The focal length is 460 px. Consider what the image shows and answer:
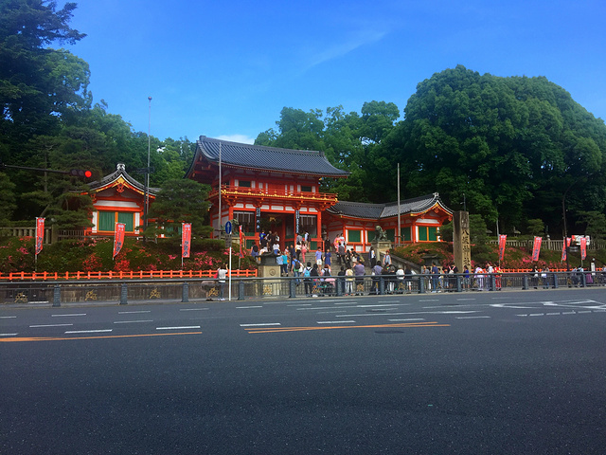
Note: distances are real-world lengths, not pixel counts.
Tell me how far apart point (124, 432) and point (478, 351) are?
5.72 m

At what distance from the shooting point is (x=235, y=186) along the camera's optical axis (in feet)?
126

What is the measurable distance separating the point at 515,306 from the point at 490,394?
37.9ft

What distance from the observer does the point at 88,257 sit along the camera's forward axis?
2578 centimetres

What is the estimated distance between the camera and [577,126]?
49.7 m

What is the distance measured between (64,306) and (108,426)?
50.7 feet

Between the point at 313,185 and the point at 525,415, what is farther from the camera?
the point at 313,185

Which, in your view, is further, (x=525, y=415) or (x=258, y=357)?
(x=258, y=357)

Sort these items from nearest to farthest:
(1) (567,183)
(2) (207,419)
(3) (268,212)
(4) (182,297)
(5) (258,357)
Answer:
(2) (207,419) → (5) (258,357) → (4) (182,297) → (3) (268,212) → (1) (567,183)

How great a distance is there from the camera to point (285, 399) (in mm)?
4930

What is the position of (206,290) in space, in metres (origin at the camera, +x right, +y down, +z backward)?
(-4.48, 2.93, -21.27)

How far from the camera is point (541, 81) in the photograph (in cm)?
5184

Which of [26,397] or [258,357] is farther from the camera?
[258,357]

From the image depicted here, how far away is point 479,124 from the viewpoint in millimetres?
46219

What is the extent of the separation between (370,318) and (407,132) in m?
42.0

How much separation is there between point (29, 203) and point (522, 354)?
1428 inches

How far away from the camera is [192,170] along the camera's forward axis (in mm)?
40938

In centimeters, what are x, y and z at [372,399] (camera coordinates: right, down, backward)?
(75, 185, -491)

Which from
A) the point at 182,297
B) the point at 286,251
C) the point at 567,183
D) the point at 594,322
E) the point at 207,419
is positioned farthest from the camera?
the point at 567,183

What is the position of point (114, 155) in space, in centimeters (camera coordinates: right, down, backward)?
(-1839, -696, -4447)

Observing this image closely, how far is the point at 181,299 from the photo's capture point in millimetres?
20469

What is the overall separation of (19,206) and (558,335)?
1491 inches

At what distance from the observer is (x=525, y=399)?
4.93 meters
